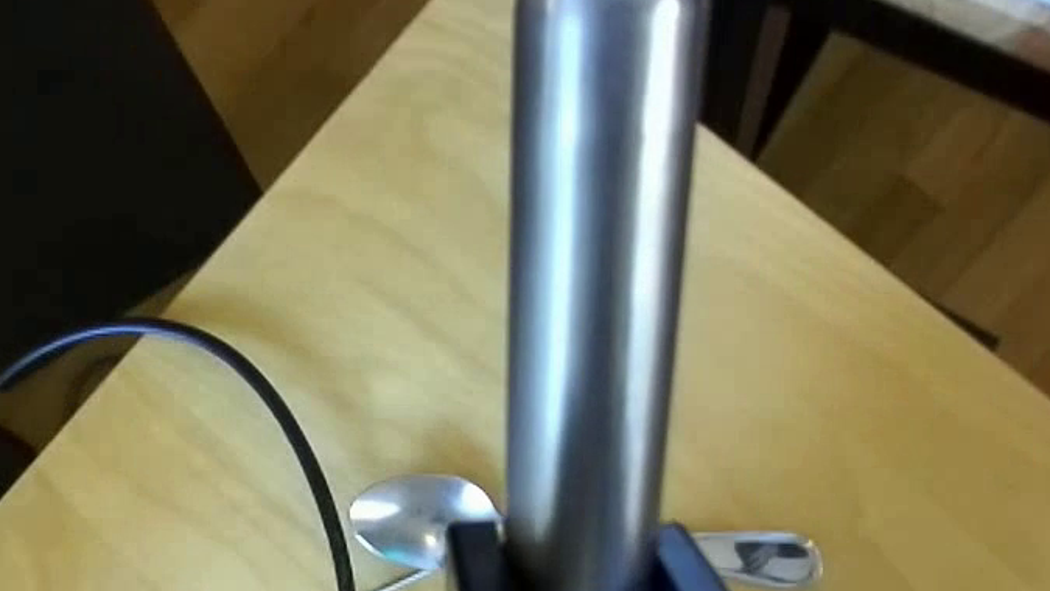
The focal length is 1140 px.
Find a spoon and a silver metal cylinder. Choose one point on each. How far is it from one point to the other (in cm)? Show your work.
Spoon: pixel (405, 507), depth: about 48.3 cm
Silver metal cylinder: pixel (605, 33), depth: about 12.2 cm
Difference in the image plane: about 6.6 cm
Depth difference = 48.3 - 12.2 = 36.1 cm
Distance = sqrt(difference in the image plane^2 + depth difference^2) = sqrt(6.6^2 + 36.1^2) = 36.7 cm
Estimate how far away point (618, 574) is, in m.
0.15
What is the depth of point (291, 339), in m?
0.52
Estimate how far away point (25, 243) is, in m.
1.37
